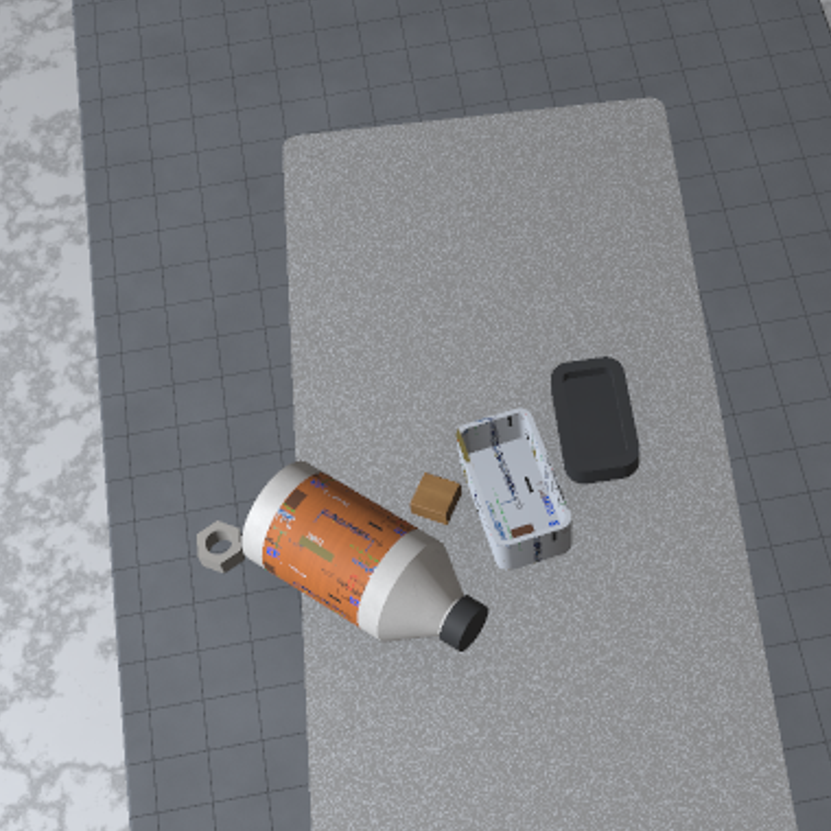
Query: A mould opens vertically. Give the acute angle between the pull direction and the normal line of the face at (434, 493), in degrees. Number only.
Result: 0
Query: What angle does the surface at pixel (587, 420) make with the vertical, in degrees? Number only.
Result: 90
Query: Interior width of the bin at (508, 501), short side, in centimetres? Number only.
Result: 4
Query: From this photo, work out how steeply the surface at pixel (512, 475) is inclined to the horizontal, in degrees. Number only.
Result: 0
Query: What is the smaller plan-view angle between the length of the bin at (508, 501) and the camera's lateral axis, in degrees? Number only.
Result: 74
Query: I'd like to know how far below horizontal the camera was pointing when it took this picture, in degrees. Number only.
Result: 58
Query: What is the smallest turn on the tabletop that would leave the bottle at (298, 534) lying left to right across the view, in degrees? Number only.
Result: 36
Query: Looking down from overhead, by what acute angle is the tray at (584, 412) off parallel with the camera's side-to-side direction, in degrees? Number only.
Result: 84
